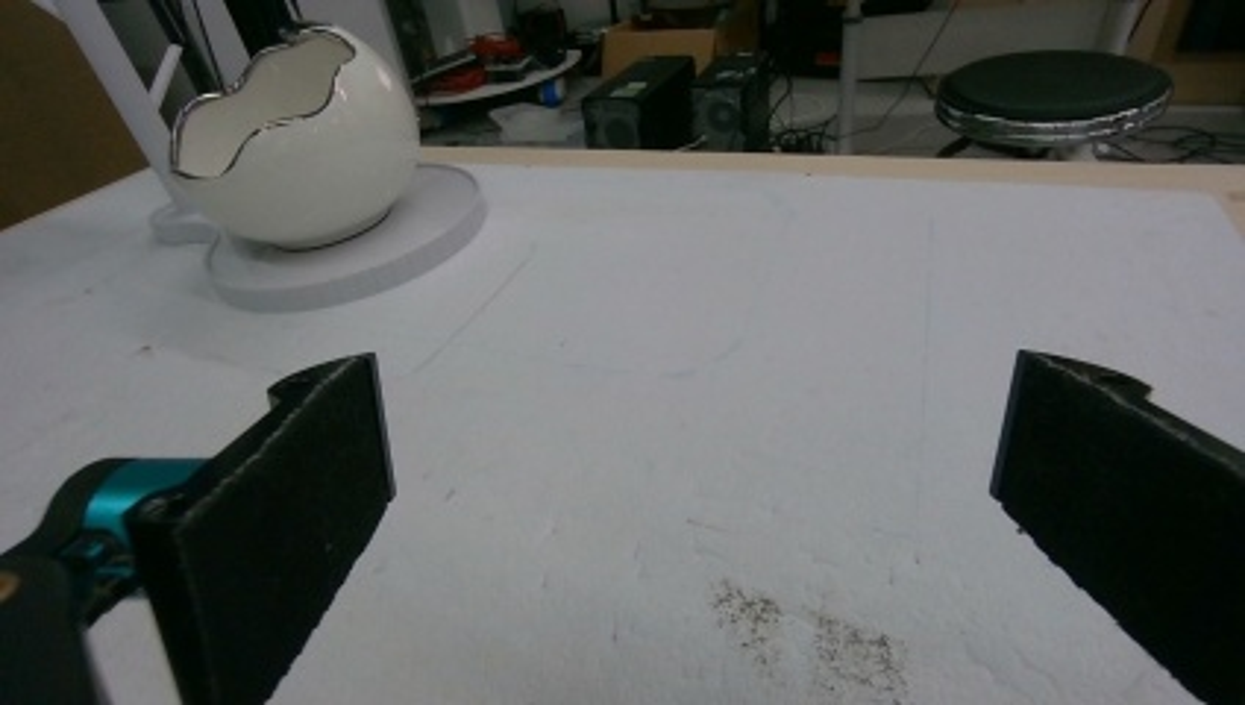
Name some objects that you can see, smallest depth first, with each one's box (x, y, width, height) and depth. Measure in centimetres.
- white ceramic vase: [170, 26, 250, 224]; 31.1 cm
- round white base: [206, 164, 281, 147]; 38.1 cm
- black round stool: [937, 50, 235, 106]; 94.4 cm
- black speaker: [581, 56, 115, 94]; 157.6 cm
- black speaker: [693, 53, 76, 100]; 160.7 cm
- cardboard box: [602, 24, 117, 55]; 246.0 cm

